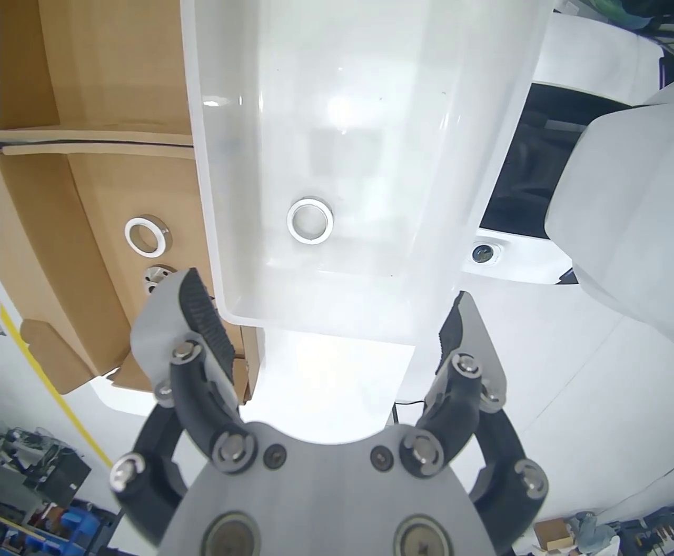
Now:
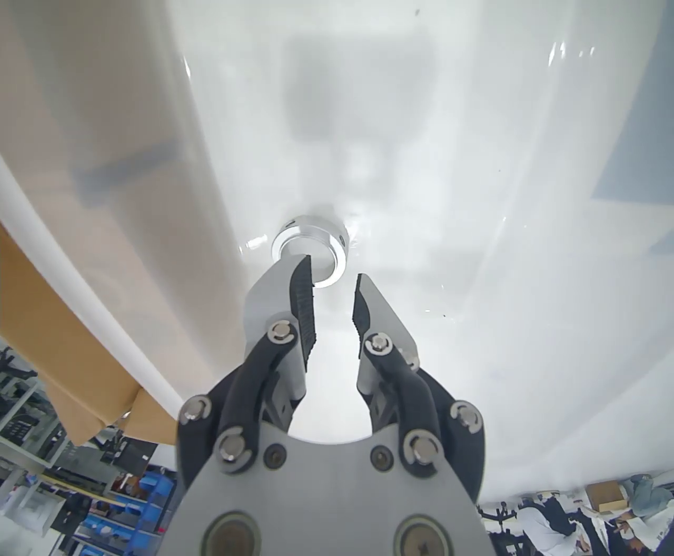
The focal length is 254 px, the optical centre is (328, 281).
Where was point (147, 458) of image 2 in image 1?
[75, 487]
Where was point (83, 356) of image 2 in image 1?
[96, 303]
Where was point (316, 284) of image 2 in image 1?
[311, 242]
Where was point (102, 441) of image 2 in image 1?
[25, 465]
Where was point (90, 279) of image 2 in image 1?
[212, 192]
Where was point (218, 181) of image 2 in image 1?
[262, 168]
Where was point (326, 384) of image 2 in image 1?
[304, 340]
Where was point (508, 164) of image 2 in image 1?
[423, 178]
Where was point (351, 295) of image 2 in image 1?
[332, 256]
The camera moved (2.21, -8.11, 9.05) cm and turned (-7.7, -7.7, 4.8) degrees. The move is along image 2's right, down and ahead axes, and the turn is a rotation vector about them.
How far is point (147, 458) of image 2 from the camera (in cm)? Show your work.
Match in image 1: (75, 487)
Lens distortion: too large to triangulate
Depth by eye ~ 278.6 cm
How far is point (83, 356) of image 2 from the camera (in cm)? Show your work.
Match in image 1: (96, 303)
Lens distortion: too large to triangulate
Depth by eye ~ 28.1 cm
